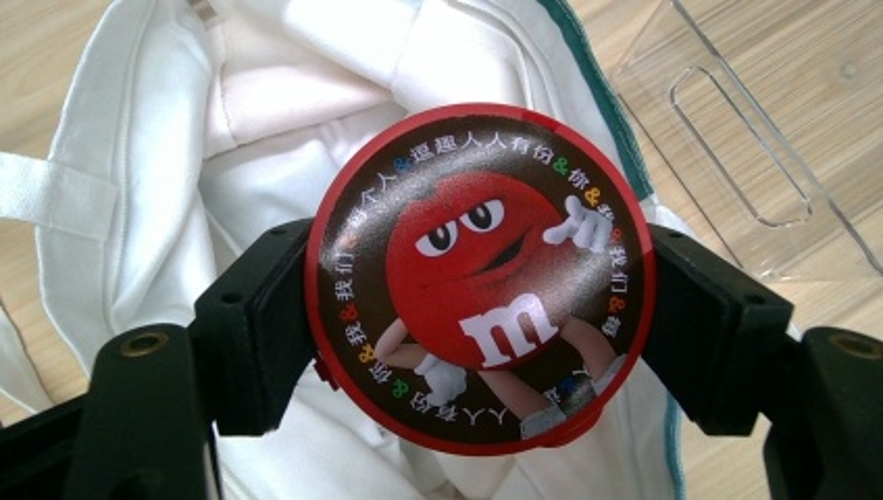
> which direction in depth does the red lid travel to get to the white cloth near [219, 119]: farther from the camera or closer to it?
Farther.
> From the camera's view, does the red lid sit to the right or to the left of the white cloth near [219, 119]?
Right.
> Toward the white cloth near [219, 119] in the image: is the red lid moved up or down?
Up.
> Is the red lid too big across to fit between gripper fingers set to 100 millimeters? (yes/no)
No.
